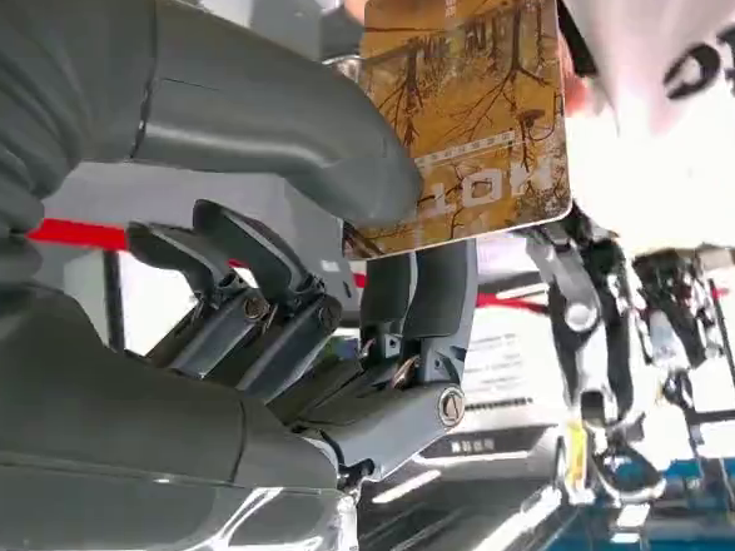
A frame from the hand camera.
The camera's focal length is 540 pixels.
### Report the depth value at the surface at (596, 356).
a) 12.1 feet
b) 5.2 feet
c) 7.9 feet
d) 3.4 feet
b

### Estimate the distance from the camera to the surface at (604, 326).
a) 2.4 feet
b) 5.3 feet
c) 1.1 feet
b

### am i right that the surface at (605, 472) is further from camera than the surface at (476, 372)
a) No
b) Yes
a

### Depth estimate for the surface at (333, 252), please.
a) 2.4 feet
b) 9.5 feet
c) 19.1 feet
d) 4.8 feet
d

